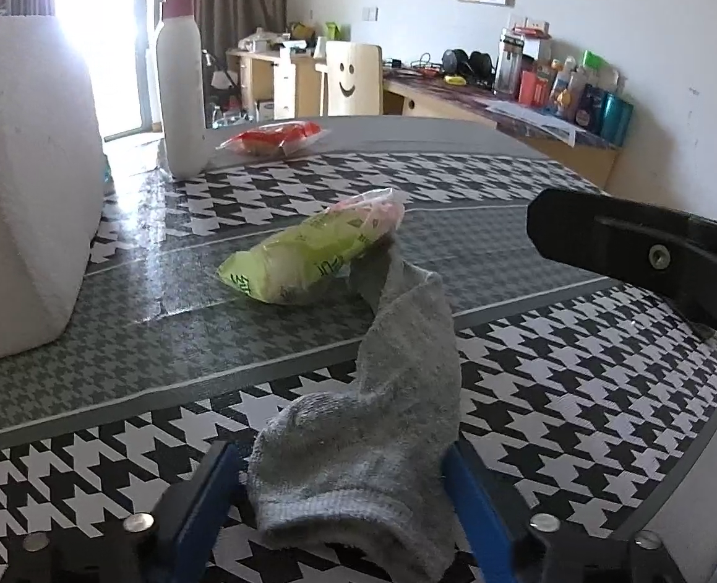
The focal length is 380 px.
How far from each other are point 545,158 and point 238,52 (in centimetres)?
273.9

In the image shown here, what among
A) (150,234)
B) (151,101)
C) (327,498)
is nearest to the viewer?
(327,498)

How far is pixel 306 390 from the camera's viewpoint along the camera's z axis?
0.472ft

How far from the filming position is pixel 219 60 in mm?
2661

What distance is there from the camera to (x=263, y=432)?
0.11m

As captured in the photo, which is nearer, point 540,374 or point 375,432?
point 375,432

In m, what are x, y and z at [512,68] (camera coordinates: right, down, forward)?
(0.483, -0.718, 0.983)

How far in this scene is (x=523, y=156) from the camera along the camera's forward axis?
457mm

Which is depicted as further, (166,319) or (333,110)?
(333,110)

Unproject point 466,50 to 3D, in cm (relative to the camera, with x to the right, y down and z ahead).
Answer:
(45.2, -101.9, 131.4)

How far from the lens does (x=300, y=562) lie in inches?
3.58

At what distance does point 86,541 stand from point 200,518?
0.03 m

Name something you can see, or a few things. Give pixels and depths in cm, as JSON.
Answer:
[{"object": "sock", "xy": [375, 442], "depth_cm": 11.2}, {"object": "green packet", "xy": [313, 263], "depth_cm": 15.9}]

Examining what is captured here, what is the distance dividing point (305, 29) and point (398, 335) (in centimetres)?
306.5

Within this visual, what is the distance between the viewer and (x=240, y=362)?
0.15 metres

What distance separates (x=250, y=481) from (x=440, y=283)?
0.11 meters

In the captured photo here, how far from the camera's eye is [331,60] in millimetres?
1113

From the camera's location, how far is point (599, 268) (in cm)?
7.7
